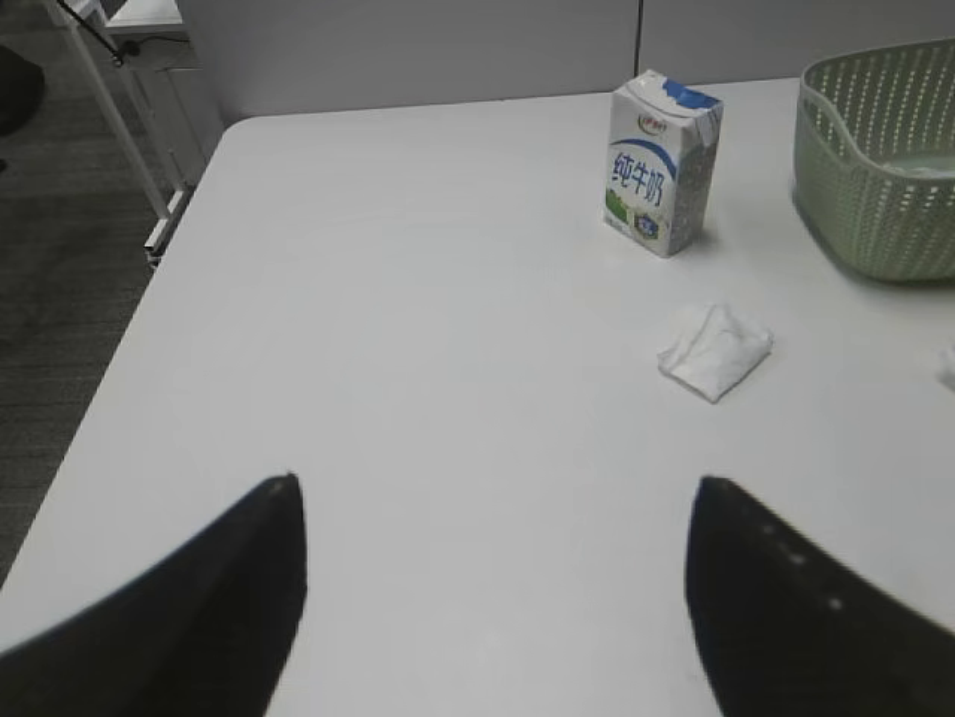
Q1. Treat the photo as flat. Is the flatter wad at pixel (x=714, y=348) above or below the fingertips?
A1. above

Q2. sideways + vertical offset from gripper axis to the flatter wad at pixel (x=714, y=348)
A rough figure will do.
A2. right 5 in; down 3 in

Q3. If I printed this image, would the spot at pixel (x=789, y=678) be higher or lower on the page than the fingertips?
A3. lower

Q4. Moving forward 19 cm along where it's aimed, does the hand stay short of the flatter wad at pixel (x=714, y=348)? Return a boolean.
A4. true

